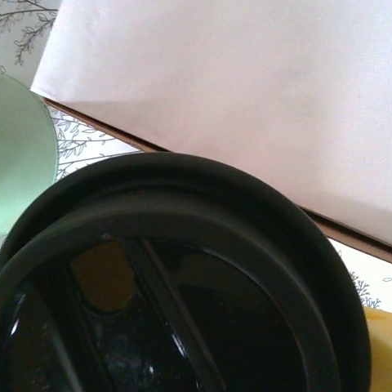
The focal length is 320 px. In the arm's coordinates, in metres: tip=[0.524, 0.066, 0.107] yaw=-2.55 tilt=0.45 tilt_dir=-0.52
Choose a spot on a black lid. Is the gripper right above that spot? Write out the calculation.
Black lid: at (167, 286)
Where the gripper would land: (157, 317)
Gap right in the picture ≈ 0.010 m
Gap up in the picture ≈ 0.020 m
Picture right, in the arm's axes = (cos(yaw), sin(yaw)) = (cos(-2.55), sin(-2.55)) = (-0.830, -0.558)
Picture up, in the arm's axes = (-sin(yaw), cos(yaw)) = (0.558, -0.830)
Move = gap right * picture right + gap up * picture up = 0.010 * (-0.830, -0.558) + 0.020 * (0.558, -0.830) = (0.003, -0.022) m
Goal = tip + move = (0.524, 0.066) + (0.003, -0.022) = (0.527, 0.044) m
Length of the move = sqrt(0.003^2 + (-0.022)^2) = 0.022 m
Lined up (within 0.02 m)? 0.022 >= 0.02, so no
